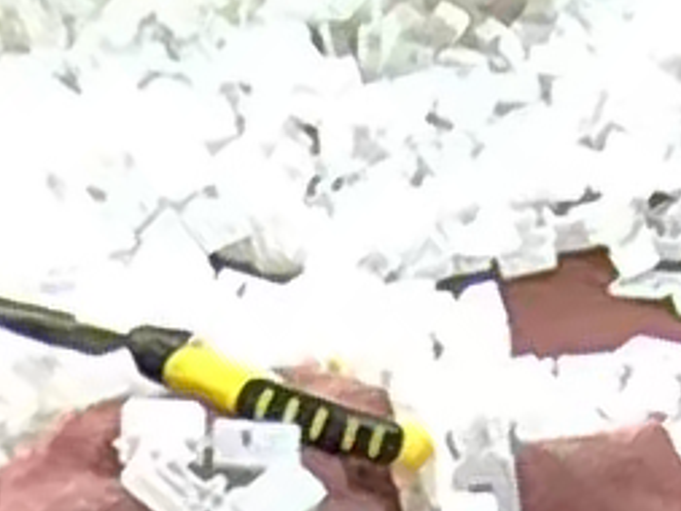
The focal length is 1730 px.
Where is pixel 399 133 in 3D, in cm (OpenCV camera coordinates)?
(2.9, -5.9, 84.4)

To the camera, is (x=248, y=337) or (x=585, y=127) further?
(x=585, y=127)

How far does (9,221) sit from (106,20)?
0.22 m

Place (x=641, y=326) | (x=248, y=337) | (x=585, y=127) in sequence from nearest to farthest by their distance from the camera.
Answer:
(x=248, y=337), (x=641, y=326), (x=585, y=127)

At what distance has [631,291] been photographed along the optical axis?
0.73 meters

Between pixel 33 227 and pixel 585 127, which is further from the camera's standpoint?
pixel 585 127

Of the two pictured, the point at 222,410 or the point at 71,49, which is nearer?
the point at 222,410

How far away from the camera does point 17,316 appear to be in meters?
0.56

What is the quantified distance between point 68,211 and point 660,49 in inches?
12.31

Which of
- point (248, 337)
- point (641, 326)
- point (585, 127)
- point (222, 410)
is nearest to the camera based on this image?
point (222, 410)

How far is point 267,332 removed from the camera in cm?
62.9

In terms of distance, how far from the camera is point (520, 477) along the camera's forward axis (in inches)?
22.16

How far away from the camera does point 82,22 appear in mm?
933

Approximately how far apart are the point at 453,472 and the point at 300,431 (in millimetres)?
52

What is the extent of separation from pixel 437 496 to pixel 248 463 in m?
0.06

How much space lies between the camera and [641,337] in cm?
68.6

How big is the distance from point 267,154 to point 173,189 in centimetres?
5.4

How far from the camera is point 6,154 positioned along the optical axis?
31.14 inches

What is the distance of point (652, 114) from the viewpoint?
32.44 inches

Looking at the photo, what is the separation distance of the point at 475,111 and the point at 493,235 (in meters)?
0.13

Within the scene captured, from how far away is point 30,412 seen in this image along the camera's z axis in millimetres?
575

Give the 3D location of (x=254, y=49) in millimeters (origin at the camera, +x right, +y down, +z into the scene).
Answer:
(-44, -106, 913)

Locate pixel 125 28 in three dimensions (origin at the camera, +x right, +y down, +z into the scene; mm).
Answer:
(-112, -119, 930)
